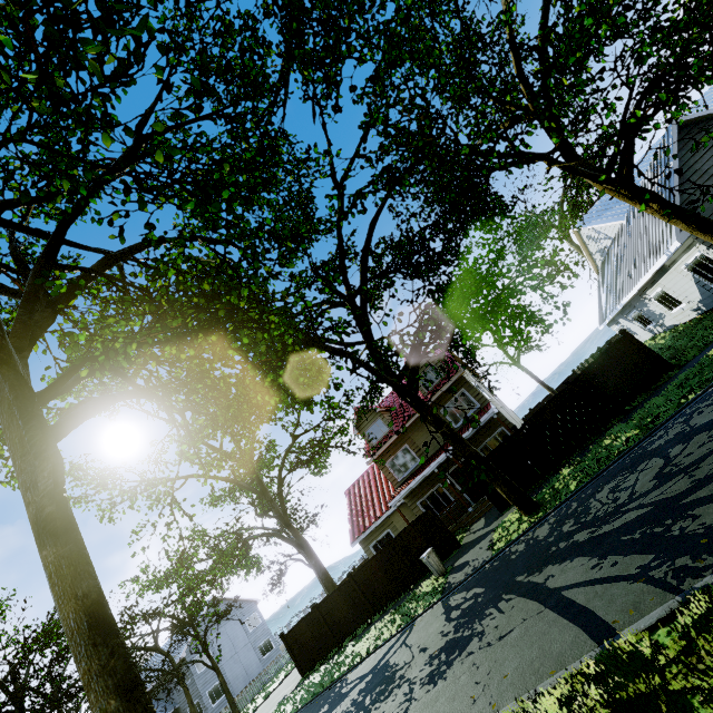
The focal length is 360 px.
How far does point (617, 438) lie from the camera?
11250 millimetres

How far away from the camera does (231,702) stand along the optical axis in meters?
23.8

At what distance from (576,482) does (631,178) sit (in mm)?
10362

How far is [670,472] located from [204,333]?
10.4 metres

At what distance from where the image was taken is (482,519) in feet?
55.2

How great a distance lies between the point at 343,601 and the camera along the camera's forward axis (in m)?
18.1

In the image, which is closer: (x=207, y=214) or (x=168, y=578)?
(x=207, y=214)

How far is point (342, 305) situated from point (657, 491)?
1251 centimetres

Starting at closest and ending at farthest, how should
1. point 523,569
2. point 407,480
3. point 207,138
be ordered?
point 523,569 → point 207,138 → point 407,480

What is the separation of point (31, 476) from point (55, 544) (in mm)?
1431

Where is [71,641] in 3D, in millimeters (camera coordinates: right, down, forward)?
(-4444, 4444, 5566)

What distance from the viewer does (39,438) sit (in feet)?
21.5

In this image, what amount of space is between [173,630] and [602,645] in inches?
1205

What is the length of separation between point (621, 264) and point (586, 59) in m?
17.7

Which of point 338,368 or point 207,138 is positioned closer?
point 338,368

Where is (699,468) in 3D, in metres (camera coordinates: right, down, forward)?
(5.94, 1.94, 6.18)

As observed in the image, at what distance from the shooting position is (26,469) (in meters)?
6.77

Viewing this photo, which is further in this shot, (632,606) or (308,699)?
(308,699)

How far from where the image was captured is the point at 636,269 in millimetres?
18438

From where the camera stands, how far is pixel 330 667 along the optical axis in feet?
49.1

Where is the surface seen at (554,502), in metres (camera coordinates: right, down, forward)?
(6.10, 4.52, 10.99)

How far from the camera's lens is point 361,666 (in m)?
12.1

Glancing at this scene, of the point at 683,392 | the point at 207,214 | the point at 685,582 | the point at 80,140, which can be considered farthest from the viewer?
the point at 683,392
